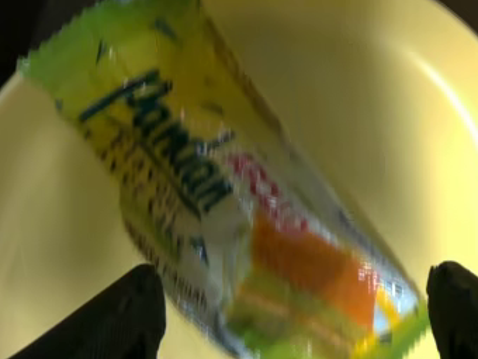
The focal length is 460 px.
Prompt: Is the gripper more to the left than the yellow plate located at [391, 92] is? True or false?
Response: True.

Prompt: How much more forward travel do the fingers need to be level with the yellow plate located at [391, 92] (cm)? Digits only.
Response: 7.4

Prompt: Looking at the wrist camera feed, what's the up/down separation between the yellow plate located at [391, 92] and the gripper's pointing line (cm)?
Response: up 1.4

